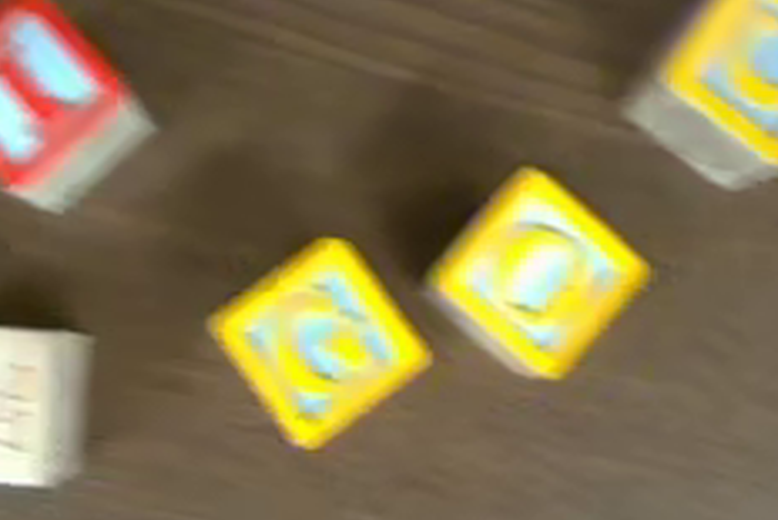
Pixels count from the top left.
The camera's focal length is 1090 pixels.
1. Edge to edge, how wide is the yellow cube at (x=538, y=276)?
3.2 centimetres
2. For the log: distance between the small cube at (x=759, y=68) and the yellow cube at (x=538, y=276)?
6.0 centimetres
